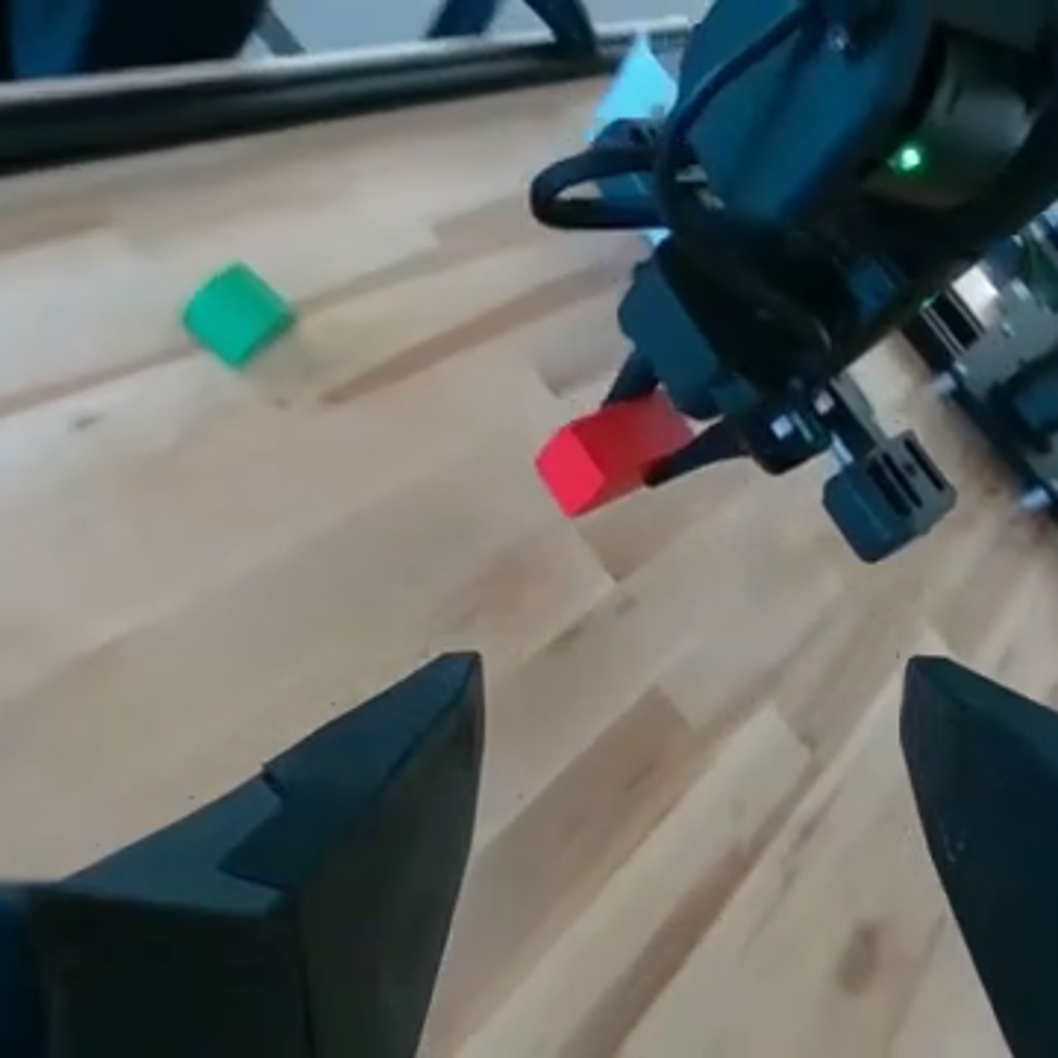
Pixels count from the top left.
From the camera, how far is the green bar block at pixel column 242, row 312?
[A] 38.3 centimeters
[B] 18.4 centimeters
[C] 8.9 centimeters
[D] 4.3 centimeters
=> A
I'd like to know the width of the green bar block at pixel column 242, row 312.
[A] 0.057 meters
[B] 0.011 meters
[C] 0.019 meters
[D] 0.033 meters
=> D
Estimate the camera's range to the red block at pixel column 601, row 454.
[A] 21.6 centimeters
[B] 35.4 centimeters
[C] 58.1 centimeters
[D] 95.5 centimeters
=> B
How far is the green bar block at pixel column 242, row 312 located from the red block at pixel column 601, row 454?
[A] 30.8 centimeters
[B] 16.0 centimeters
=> B
